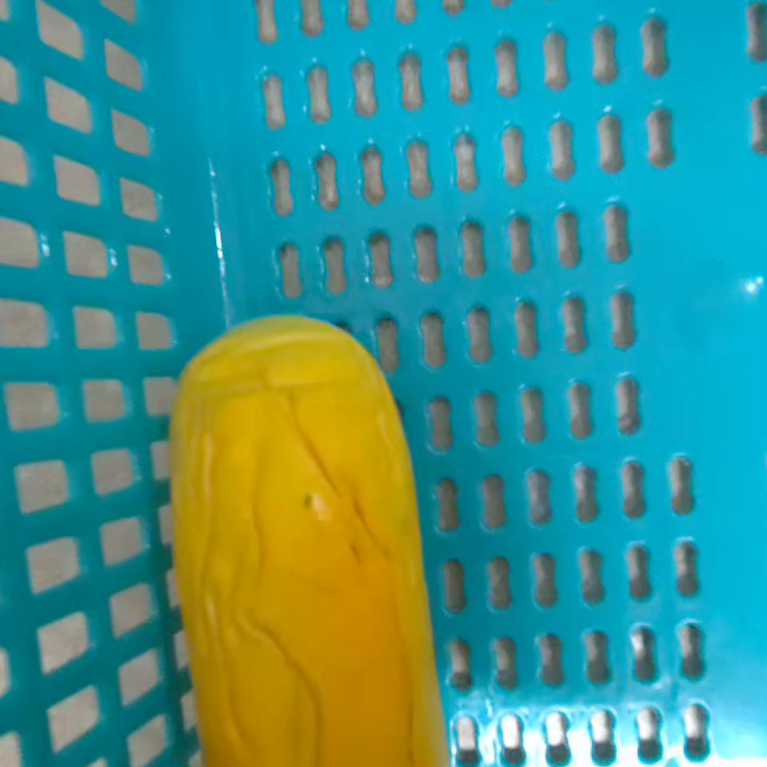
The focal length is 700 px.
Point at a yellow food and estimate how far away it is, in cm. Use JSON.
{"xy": [292, 472], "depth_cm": 9.7}
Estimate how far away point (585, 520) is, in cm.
13.4
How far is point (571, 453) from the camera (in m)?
0.133
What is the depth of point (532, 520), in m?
0.135
